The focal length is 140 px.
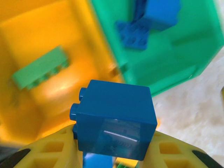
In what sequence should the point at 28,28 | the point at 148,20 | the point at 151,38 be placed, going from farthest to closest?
1. the point at 151,38
2. the point at 28,28
3. the point at 148,20

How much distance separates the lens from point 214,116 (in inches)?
9.73

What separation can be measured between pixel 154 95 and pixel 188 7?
0.370 ft

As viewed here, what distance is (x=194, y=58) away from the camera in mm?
184

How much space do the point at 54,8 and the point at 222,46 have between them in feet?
0.69

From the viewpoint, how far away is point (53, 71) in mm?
166

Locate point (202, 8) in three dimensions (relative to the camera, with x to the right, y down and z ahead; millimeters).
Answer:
(100, -82, 145)

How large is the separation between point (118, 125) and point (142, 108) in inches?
0.60

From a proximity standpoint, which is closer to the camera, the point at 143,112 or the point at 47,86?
the point at 143,112

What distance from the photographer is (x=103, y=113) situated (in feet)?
0.21

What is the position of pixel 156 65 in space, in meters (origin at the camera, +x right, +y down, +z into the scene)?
(0.074, -0.031, 0.216)

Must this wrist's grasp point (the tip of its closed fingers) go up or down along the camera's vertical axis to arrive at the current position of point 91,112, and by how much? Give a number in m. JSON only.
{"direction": "up", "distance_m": 0.021}

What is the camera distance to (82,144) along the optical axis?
74 millimetres

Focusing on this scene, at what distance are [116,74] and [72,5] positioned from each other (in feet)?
0.40

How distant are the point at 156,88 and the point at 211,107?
5.61 inches

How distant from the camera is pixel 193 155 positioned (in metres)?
0.06

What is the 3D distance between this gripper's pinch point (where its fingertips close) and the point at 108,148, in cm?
2.0

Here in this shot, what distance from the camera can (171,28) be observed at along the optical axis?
0.651ft

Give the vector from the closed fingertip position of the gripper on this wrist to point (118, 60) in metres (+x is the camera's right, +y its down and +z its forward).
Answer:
(0.007, -0.057, 0.034)

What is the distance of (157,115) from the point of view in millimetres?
229

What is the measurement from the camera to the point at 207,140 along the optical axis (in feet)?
0.82

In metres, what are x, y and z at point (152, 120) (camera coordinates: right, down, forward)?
(0.020, 0.016, 0.063)

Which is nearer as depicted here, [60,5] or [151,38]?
[60,5]

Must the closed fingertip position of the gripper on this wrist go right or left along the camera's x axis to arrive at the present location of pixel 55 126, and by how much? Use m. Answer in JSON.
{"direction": "left", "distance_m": 0.065}

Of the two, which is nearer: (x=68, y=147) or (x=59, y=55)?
(x=68, y=147)

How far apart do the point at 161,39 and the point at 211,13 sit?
0.08m

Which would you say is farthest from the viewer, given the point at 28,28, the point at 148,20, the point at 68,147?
the point at 28,28
